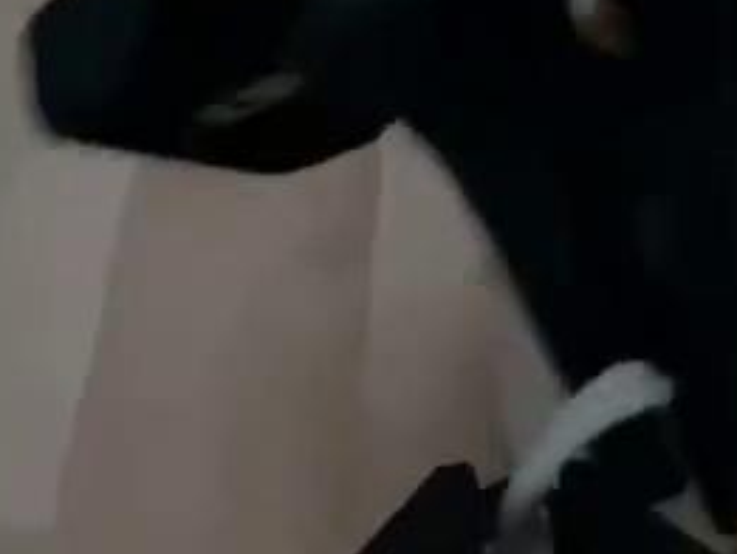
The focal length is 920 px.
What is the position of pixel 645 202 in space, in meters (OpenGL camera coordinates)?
(0.035, 0.009, -0.116)

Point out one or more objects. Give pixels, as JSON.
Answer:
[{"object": "white zipper cord", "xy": [583, 414]}]

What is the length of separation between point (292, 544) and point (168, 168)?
5.57 inches

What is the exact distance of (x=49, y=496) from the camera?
0.874ft

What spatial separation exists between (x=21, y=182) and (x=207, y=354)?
3.94 inches

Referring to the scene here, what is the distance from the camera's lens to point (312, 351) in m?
0.282

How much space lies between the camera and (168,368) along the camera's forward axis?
0.284m

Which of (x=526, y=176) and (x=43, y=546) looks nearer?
(x=526, y=176)

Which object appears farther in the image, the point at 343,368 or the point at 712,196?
the point at 343,368

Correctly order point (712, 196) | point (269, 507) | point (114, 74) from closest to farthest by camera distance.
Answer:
point (712, 196)
point (114, 74)
point (269, 507)

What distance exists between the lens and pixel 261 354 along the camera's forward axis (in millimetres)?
283

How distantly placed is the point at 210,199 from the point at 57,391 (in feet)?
0.264

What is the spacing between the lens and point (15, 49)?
363 millimetres

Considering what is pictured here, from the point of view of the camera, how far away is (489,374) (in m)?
0.271

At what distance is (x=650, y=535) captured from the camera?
0.265 ft

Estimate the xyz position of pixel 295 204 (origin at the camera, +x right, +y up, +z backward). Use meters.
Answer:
(-0.024, 0.023, -0.312)

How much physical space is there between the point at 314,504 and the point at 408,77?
6.31 inches

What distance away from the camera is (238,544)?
0.253 metres
